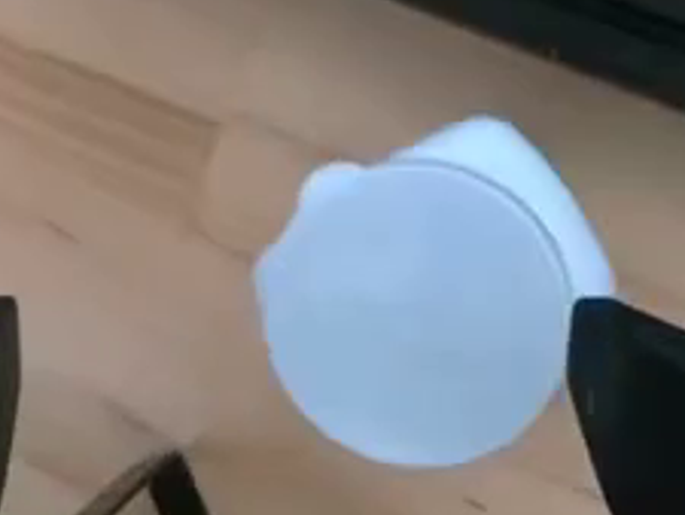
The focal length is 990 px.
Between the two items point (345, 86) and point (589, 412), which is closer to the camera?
point (589, 412)

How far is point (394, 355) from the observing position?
0.418 feet

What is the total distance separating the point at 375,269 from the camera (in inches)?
5.03

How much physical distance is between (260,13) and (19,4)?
0.057 meters

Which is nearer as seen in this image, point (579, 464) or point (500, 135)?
point (500, 135)

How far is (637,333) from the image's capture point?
0.099 metres

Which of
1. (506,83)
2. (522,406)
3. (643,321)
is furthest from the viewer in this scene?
(506,83)

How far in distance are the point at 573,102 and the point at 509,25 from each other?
2.1cm

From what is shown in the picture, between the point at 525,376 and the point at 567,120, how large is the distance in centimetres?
8.9

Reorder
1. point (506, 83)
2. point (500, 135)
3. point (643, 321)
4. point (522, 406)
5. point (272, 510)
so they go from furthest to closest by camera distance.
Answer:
point (272, 510) → point (506, 83) → point (500, 135) → point (522, 406) → point (643, 321)

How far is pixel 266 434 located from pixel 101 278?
1.98 inches

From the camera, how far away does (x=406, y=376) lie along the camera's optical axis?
0.127 m

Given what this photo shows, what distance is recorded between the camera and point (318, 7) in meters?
0.205

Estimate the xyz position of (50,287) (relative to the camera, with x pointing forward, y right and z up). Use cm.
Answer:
(22.4, -6.8, -0.7)

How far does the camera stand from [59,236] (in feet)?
0.728

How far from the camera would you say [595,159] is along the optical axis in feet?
0.659

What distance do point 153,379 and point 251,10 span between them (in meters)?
0.085

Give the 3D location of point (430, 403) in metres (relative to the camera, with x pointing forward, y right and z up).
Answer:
(0.128, 0.010, -0.018)

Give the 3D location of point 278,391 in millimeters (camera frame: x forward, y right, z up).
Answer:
(218, -15, -29)

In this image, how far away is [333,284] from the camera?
12.9 centimetres

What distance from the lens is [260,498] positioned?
0.730ft

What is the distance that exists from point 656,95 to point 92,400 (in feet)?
0.449

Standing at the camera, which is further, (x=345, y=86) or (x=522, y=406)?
(x=345, y=86)
